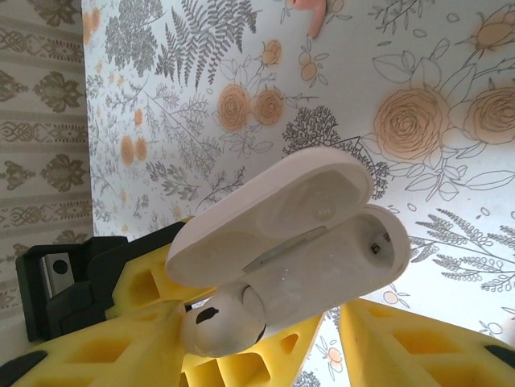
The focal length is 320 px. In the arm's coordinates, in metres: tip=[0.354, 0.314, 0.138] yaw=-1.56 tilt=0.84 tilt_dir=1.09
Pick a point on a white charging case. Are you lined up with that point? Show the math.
White charging case: pixel (298, 235)
Going straight down, the gripper lands at: (263, 313)
Offset right in the picture ≈ 0.012 m
Offset up in the picture ≈ 0.025 m
Picture right, in the arm's axes = (cos(yaw), sin(yaw)) = (cos(-1.56), sin(-1.56)) = (0.011, -1.000)
Picture up, in the arm's axes = (-sin(yaw), cos(yaw)) = (1.000, 0.011)
Move = offset right * picture right + offset up * picture up = 0.012 * (0.011, -1.000) + 0.025 * (1.000, 0.011) = (0.025, -0.012) m
Target = tip + move = (0.354, 0.314) + (0.025, -0.012) = (0.379, 0.302) m
Length of the move = sqrt(0.025^2 + (-0.012)^2) = 0.028 m
Lined up (within 0.02 m)? 0.028 >= 0.02, so no
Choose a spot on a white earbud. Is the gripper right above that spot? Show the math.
White earbud: pixel (228, 324)
Going straight down, the gripper lands at: (263, 313)
Offset right in the picture ≈ -0.001 m
Offset up in the picture ≈ 0.001 m
Picture right, in the arm's axes = (cos(yaw), sin(yaw)) = (cos(-1.56), sin(-1.56)) = (0.011, -1.000)
Picture up, in the arm's axes = (-sin(yaw), cos(yaw)) = (1.000, 0.011)
Move = offset right * picture right + offset up * picture up = -0.001 * (0.011, -1.000) + 0.001 * (1.000, 0.011) = (0.001, 0.001) m
Target = tip + move = (0.354, 0.314) + (0.001, 0.001) = (0.355, 0.315) m
Length of the move = sqrt(0.001^2 + 0.001^2) = 0.001 m
Lined up (within 0.02 m)? 0.001 < 0.02, so yes
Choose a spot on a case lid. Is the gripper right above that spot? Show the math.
Case lid: pixel (317, 187)
Going straight down, the gripper lands at: (263, 313)
Offset right in the picture ≈ 0.021 m
Offset up in the picture ≈ 0.038 m
Picture right, in the arm's axes = (cos(yaw), sin(yaw)) = (cos(-1.56), sin(-1.56)) = (0.011, -1.000)
Picture up, in the arm's axes = (-sin(yaw), cos(yaw)) = (1.000, 0.011)
Move = offset right * picture right + offset up * picture up = 0.021 * (0.011, -1.000) + 0.038 * (1.000, 0.011) = (0.038, -0.021) m
Target = tip + move = (0.354, 0.314) + (0.038, -0.021) = (0.392, 0.293) m
Length of the move = sqrt(0.038^2 + (-0.021)^2) = 0.043 m
Lined up (within 0.02 m)? 0.043 >= 0.02, so no
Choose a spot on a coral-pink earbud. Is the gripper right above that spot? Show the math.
Coral-pink earbud: pixel (317, 18)
Going straight down, the gripper lands at: (263, 313)
Offset right in the picture ≈ -0.056 m (as if seen from straight overhead; perspective puts the point's pixel right of the landing spot)
Offset up in the picture ≈ 0.140 m
Picture right, in the arm's axes = (cos(yaw), sin(yaw)) = (cos(-1.56), sin(-1.56)) = (0.011, -1.000)
Picture up, in the arm's axes = (-sin(yaw), cos(yaw)) = (1.000, 0.011)
Move = offset right * picture right + offset up * picture up = -0.056 * (0.011, -1.000) + 0.140 * (1.000, 0.011) = (0.139, 0.058) m
Target = tip + move = (0.354, 0.314) + (0.139, 0.058) = (0.493, 0.372) m
Length of the move = sqrt(0.139^2 + 0.058^2) = 0.151 m
Lined up (within 0.02 m)? 0.151 >= 0.02, so no
